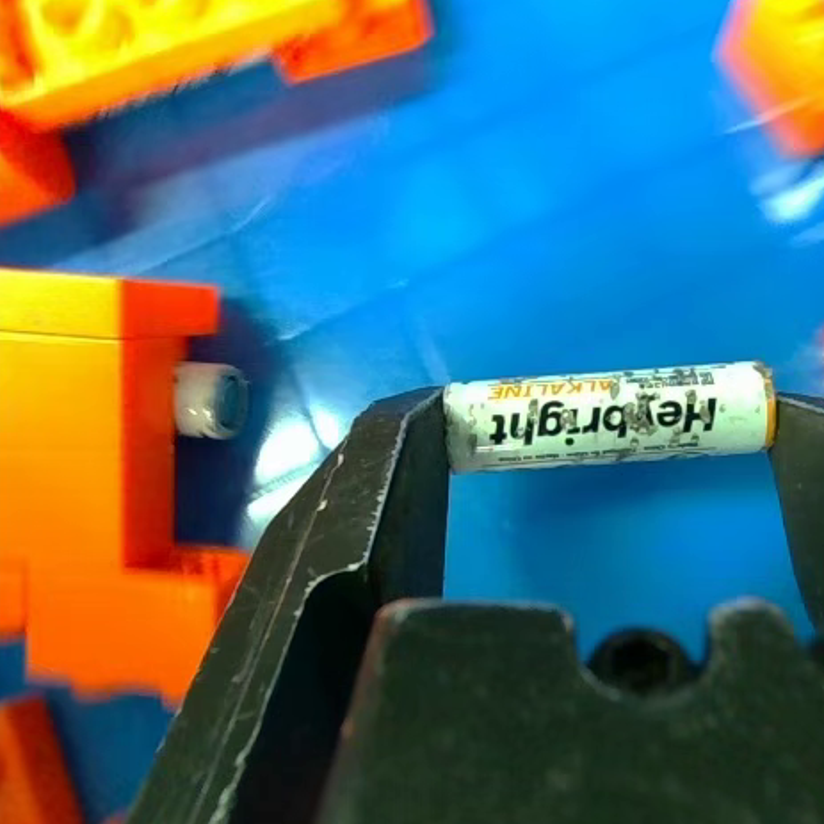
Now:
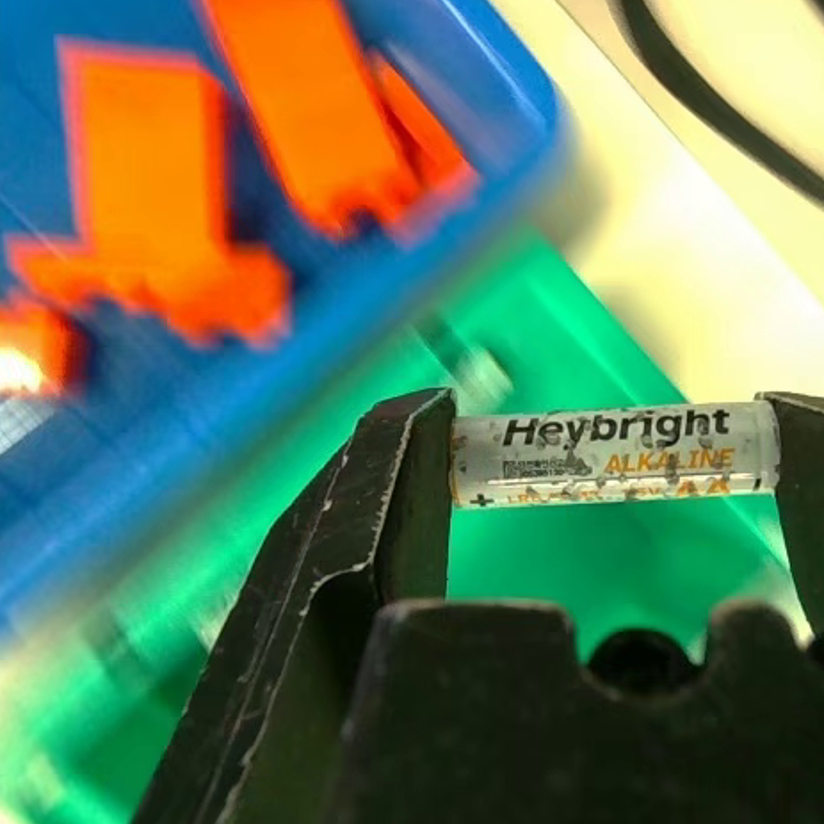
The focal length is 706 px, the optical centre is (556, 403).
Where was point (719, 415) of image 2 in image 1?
moved
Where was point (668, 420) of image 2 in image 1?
moved
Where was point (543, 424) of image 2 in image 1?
moved
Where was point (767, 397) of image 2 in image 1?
moved
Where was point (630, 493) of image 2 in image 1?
moved
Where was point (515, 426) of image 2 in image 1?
moved
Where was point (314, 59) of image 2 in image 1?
out of view
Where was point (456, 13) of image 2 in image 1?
out of view
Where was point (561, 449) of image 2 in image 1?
moved
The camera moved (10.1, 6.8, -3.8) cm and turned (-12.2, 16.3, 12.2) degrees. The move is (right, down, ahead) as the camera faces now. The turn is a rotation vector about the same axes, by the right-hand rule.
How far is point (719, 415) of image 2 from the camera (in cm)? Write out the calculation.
In image 1: it moved, so can't triangulate
Depth: about 10.3 cm
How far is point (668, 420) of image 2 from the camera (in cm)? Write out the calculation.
In image 1: it moved, so can't triangulate
Depth: about 10.3 cm
